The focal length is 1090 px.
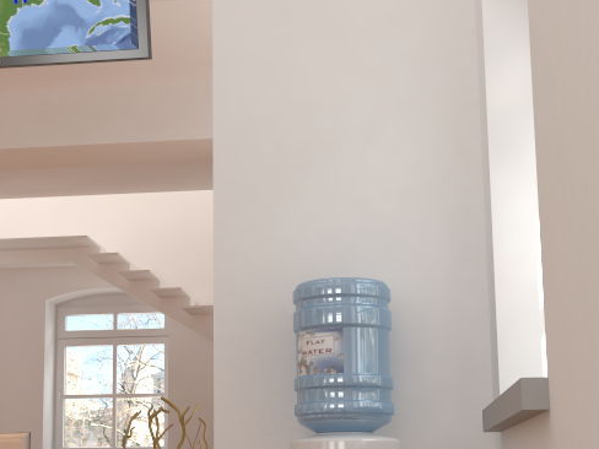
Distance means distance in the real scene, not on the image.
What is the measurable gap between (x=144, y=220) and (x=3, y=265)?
152 centimetres

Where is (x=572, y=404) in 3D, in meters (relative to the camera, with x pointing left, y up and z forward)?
(-0.59, -0.39, 2.35)

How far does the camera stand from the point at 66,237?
33.3 ft

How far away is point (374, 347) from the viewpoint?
4016 mm

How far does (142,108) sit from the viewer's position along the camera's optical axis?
24.1 ft

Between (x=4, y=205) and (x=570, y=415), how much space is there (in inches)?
388

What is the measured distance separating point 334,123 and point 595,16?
2644 millimetres

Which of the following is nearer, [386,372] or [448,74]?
[386,372]

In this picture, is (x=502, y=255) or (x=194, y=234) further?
(x=194, y=234)

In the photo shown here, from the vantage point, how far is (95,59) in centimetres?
472

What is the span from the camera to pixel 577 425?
2.30 m

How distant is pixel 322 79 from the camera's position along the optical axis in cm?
468

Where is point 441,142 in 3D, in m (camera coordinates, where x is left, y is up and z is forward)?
(-0.58, 0.33, 4.57)

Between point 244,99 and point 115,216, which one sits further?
point 115,216

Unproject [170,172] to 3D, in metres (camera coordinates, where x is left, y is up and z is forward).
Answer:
(1.12, 0.45, 9.45)

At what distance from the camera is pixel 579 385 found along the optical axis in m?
2.26

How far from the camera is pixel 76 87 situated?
24.3ft

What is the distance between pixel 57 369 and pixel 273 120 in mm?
7408

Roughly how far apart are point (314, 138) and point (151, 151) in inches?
122

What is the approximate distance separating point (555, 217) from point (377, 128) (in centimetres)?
211

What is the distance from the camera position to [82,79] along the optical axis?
726 cm

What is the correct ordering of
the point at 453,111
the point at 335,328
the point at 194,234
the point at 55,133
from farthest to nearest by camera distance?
the point at 194,234, the point at 55,133, the point at 453,111, the point at 335,328

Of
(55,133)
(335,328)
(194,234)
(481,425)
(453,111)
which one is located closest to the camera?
(335,328)
